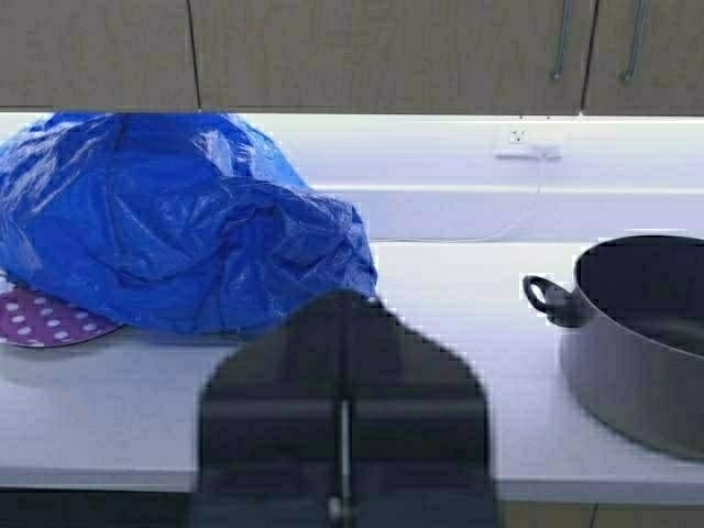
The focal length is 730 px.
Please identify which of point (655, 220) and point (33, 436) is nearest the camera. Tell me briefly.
In the depth comparison of point (655, 220) and point (33, 436), the closer one is point (33, 436).
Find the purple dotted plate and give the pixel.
(50, 319)
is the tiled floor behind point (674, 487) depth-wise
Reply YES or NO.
I don't see any tiled floor in this image.
